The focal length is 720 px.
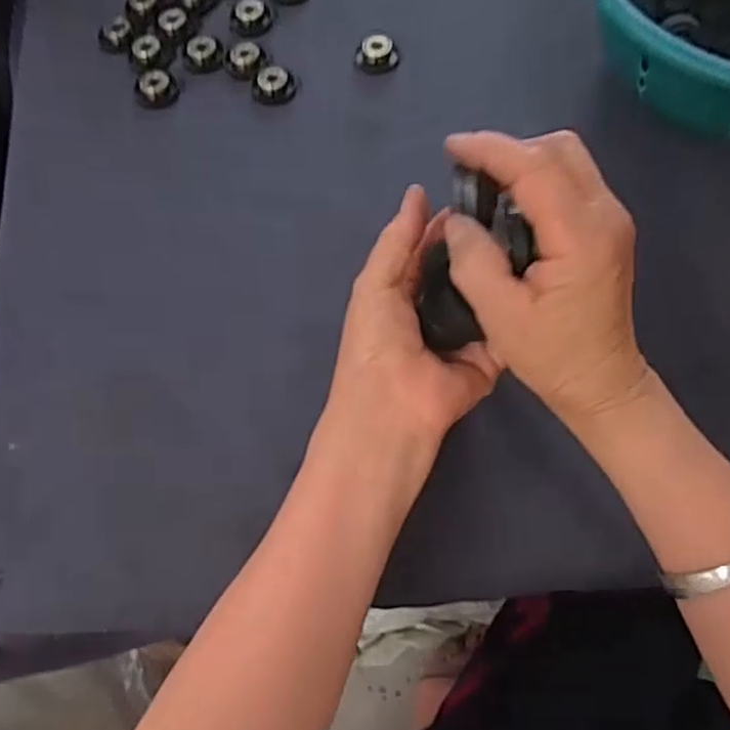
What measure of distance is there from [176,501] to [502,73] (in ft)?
1.279

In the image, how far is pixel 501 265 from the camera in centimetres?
31.9

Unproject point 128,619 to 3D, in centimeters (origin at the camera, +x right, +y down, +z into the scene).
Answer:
(-13.6, 14.7, 39.0)

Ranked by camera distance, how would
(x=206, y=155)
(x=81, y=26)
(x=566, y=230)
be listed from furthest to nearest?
(x=81, y=26)
(x=206, y=155)
(x=566, y=230)

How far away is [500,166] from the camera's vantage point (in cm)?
31.5

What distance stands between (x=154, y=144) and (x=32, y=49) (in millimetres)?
162

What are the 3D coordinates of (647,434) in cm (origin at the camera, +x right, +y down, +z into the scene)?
(12.2, 3.2, 32.1)

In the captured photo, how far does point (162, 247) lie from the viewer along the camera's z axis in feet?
1.680

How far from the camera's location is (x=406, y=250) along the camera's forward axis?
36.5cm

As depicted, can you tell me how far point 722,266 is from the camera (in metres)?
0.485

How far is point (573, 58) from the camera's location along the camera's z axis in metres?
0.561

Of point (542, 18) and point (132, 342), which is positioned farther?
point (542, 18)

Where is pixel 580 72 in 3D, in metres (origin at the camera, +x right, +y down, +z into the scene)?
(0.151, -0.204, 0.556)

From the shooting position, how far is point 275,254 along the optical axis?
53.8 centimetres

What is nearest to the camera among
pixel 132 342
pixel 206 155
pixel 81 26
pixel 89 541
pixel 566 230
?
pixel 566 230

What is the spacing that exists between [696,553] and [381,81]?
0.414 m

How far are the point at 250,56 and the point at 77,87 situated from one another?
13.4 cm

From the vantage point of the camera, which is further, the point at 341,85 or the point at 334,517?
the point at 341,85

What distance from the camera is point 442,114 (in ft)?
1.850

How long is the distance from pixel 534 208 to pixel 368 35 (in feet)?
1.095

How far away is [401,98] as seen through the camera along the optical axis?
22.44 inches

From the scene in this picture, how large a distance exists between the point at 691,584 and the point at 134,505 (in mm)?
307
